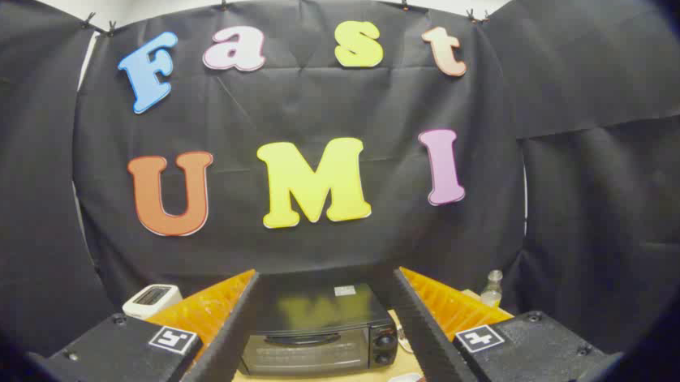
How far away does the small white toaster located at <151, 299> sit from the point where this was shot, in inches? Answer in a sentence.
In this image, the depth of the small white toaster located at <151, 299> is roughly 21.2 in.
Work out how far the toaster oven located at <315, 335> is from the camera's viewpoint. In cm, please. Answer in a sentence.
The toaster oven located at <315, 335> is at a depth of 42.4 cm.
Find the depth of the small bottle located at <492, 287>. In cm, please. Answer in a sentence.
From the lens, the small bottle located at <492, 287> is about 57.8 cm away.
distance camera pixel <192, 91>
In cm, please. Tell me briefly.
The distance from the camera to pixel <192, 91> is 73.4 cm.
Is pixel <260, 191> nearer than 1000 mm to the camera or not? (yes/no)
Yes.
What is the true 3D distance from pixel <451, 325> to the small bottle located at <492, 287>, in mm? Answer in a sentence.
The distance separating pixel <451, 325> and the small bottle located at <492, 287> is roughly 662 mm.
